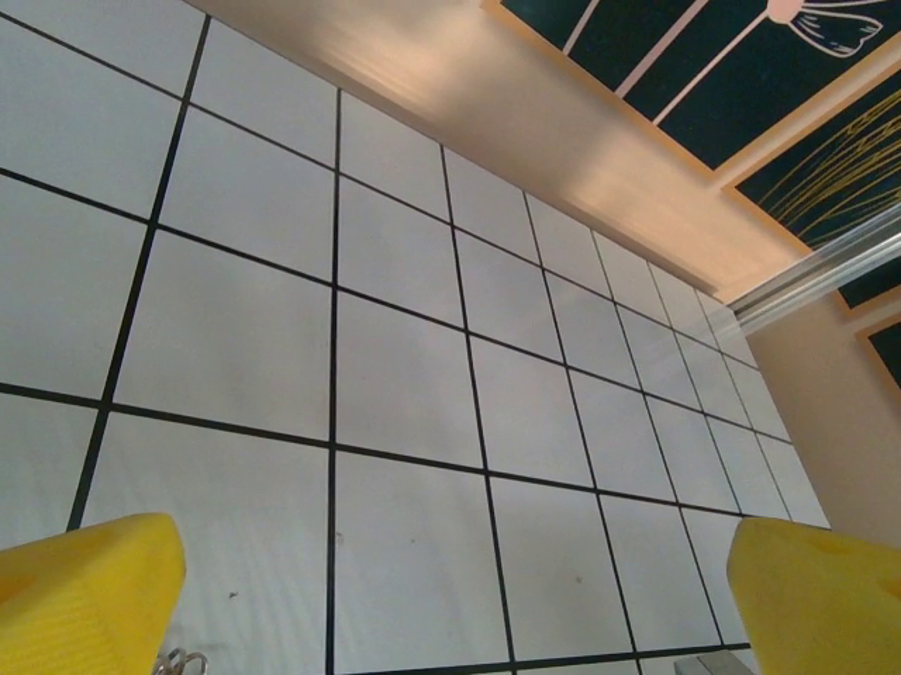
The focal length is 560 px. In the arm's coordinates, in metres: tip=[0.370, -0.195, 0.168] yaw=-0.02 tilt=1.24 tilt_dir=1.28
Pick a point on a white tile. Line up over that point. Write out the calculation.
White tile: pixel (417, 591)
Where the gripper would land: (170, 669)
Gap right in the image ≈ 0.100 m
Gap up in the image ≈ 0.042 m
Image right, in the arm's axes = (cos(yaw), sin(yaw)) = (cos(-0.02), sin(-0.02)) = (1.000, -0.020)
Image up, in the arm's axes = (-sin(yaw), cos(yaw)) = (0.020, 1.000)
Move = gap right × image right + gap up × image up = 0.100 × (1.000, -0.020) + 0.042 × (0.020, 1.000) = (0.101, 0.040) m
Goal = tip + move = (0.370, -0.195) + (0.101, 0.040) = (0.471, -0.155) m
Distance to move = √(0.101² + 0.040²) = 0.109 m
Lined up before moving (within 0.02 m)? 0.109 ≥ 0.02, so no
